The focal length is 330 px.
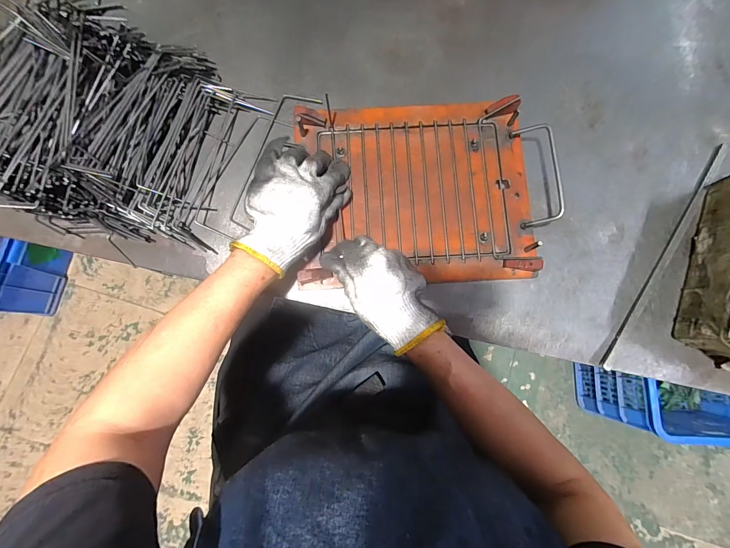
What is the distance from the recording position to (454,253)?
1.402 feet

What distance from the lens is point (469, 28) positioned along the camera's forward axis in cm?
49.3

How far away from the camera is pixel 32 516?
185mm

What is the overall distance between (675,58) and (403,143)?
435 millimetres

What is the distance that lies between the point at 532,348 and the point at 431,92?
1.248 ft

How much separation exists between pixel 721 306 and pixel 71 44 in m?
0.817

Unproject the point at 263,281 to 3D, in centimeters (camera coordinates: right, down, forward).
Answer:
(-10.6, 0.8, 34.2)

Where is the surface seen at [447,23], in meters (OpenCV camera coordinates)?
(0.124, -0.377, 0.497)

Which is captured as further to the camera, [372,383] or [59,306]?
[59,306]

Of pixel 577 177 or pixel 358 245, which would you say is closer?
pixel 358 245

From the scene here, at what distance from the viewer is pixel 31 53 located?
0.408 meters

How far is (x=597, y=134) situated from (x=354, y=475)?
53.2 cm

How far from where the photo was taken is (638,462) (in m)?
1.039

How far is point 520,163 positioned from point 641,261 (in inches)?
7.97

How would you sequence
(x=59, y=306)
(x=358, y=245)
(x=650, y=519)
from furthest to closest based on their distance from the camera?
(x=59, y=306), (x=650, y=519), (x=358, y=245)

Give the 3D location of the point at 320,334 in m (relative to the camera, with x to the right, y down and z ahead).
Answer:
(-0.088, 0.117, 0.643)

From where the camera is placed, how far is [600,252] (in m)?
0.439

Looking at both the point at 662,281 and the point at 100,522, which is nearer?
the point at 100,522

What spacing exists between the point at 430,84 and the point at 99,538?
1.867ft

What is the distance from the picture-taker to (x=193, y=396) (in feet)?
0.962

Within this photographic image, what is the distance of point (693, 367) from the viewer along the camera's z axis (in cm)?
41.2

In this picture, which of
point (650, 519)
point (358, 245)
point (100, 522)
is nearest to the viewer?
point (100, 522)

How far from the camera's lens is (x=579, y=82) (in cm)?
49.0
